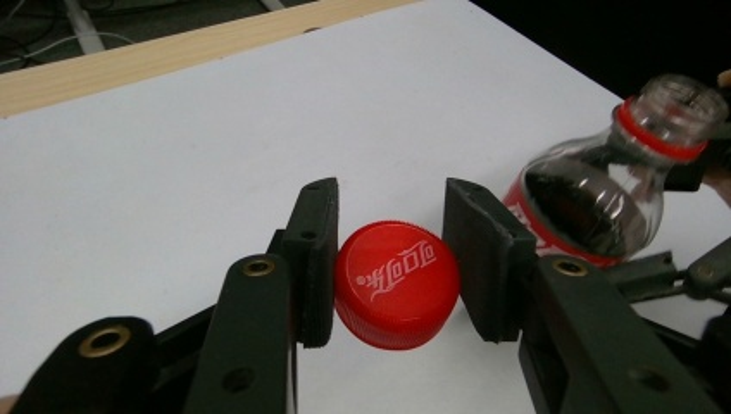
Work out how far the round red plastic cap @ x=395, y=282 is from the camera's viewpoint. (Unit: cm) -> 9.1 centimeters
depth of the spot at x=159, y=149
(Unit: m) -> 0.322 meters
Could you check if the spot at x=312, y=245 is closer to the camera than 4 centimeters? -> no
